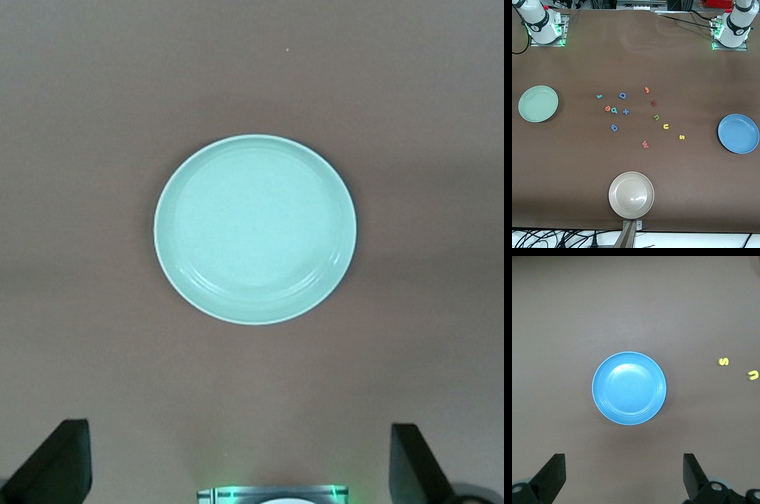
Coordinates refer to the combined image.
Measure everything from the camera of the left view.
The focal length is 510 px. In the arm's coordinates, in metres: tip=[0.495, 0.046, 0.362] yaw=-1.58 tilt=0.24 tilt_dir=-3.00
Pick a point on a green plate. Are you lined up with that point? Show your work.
Green plate: at (256, 229)
Where the gripper would land: (250, 182)
Offset right in the image ≈ 0.004 m
Offset up in the image ≈ -0.049 m
Image right, in the arm's axes = (cos(yaw), sin(yaw)) = (cos(-1.58), sin(-1.58)) = (-0.009, -1.000)
Image up, in the arm's axes = (-sin(yaw), cos(yaw)) = (1.000, -0.009)
Move = offset right × image right + offset up × image up = 0.004 × (-0.009, -1.000) + (-0.049) × (1.000, -0.009) = (-0.049, -0.004) m
Goal = tip + move = (0.495, 0.046) + (-0.049, -0.004) = (0.446, 0.042) m
Length of the move = √((-0.049)² + (-0.004)²) = 0.049 m
Lined up (within 0.02 m)? 0.049 ≥ 0.02, so no
